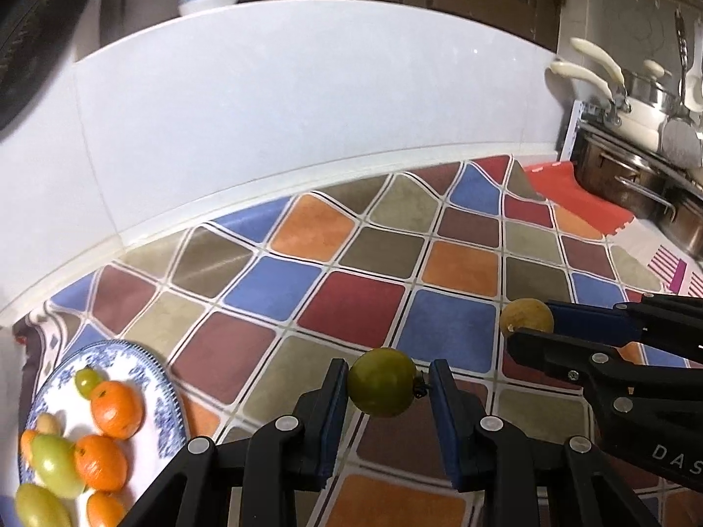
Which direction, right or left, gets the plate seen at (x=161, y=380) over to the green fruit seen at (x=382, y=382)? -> right
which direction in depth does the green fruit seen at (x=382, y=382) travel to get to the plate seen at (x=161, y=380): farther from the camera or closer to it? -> farther
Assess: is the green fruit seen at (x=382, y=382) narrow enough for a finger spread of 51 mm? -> yes
